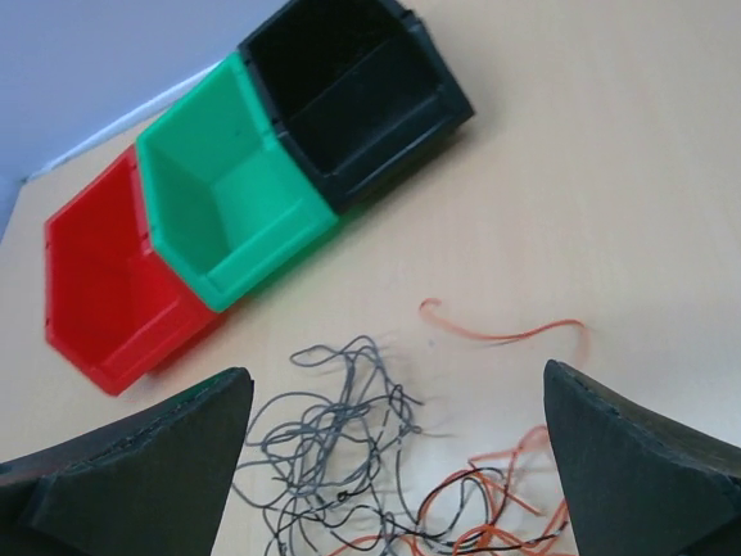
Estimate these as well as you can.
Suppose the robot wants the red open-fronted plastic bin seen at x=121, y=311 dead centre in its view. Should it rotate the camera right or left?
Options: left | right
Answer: left
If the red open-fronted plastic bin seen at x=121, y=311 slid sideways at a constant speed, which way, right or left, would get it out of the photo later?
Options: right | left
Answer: right
